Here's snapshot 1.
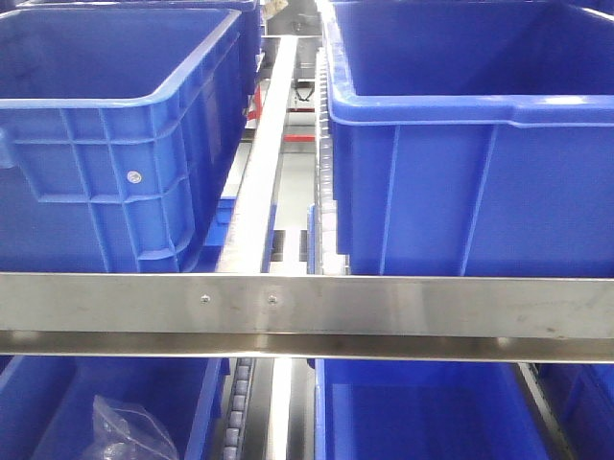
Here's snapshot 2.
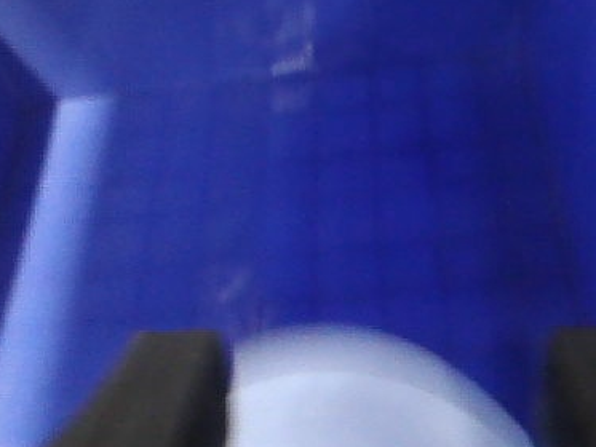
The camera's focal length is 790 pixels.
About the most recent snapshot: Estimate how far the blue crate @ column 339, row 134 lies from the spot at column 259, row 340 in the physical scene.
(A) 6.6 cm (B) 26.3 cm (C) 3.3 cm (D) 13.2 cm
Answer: D
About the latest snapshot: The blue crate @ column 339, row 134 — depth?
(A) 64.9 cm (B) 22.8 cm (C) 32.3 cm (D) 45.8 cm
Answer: D
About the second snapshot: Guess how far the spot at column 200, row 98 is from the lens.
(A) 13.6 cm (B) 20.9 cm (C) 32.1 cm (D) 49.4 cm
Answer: D
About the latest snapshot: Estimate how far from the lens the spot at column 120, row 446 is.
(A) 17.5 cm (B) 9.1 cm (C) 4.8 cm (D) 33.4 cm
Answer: B
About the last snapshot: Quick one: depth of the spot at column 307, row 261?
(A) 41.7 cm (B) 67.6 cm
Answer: A
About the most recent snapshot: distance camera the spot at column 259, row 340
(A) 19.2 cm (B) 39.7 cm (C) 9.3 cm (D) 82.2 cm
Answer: B
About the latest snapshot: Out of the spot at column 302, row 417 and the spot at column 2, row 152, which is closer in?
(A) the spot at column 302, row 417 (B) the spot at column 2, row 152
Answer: A
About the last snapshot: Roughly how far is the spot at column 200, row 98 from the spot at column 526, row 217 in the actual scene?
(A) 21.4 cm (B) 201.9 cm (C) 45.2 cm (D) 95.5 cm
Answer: A
